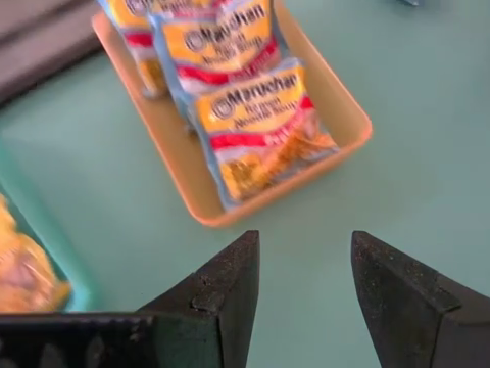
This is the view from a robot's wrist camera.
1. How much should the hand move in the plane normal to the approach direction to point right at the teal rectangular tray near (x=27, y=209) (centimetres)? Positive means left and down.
24.1, 6.6
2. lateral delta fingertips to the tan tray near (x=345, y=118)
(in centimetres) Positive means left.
-5.9
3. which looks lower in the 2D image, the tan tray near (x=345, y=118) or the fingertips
the fingertips
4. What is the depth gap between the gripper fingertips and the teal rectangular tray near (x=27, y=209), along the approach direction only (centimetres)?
17.9
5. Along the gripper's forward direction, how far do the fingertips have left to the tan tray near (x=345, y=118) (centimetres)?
24.2
